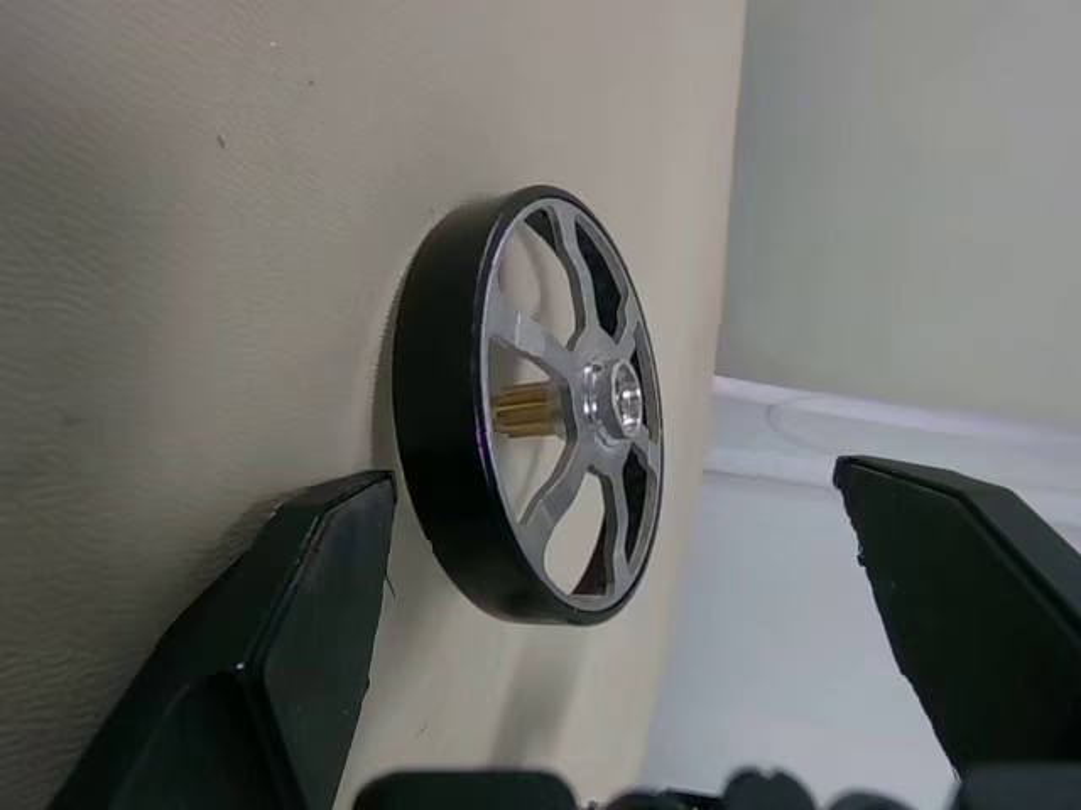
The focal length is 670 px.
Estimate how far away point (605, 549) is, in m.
0.151
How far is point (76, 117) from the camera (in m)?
0.061
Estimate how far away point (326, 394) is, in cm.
9.9
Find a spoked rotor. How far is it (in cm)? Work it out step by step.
Location: (532, 405)
Edge pixels: (509, 196), (545, 621)
Apparent size = √((545 - 509)² + (621 - 196)²) = 427 px
Real size ≈ 7.7 cm
Distance from the camera = focal length · real size / apparent size = 670 · 7.7 / 427 = 12.1 cm
